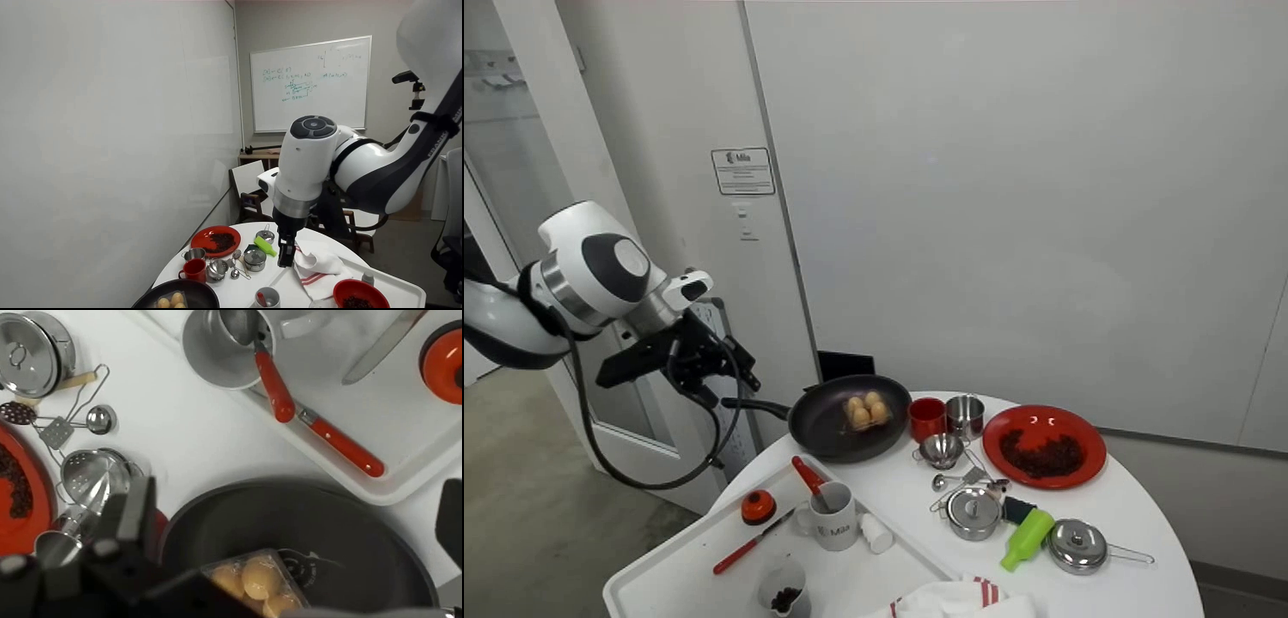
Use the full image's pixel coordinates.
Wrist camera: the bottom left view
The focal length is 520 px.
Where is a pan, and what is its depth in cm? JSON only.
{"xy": [346, 525], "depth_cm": 58.7}
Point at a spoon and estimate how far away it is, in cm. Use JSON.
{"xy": [268, 372], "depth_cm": 39.1}
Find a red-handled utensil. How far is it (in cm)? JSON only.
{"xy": [346, 447], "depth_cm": 53.1}
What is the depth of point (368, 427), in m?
0.522
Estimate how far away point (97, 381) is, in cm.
61.0
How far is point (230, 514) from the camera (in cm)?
63.5
